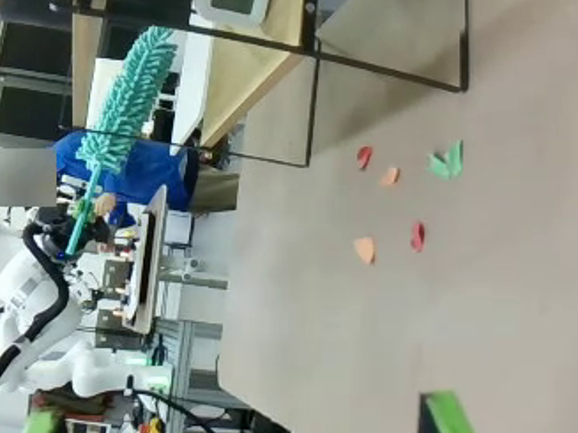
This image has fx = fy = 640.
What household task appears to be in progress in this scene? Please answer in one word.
Cleaning
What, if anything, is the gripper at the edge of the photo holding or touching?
The green-tipped gripper at the edge of the photo does not appear to be holding or touching anything.
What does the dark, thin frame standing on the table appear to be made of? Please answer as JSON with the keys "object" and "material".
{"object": "dark thin frame", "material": "metal"}
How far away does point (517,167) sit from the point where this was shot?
47.1 cm
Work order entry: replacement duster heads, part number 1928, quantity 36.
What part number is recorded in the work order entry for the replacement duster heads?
The part number recorded for the replacement duster heads is 1928.
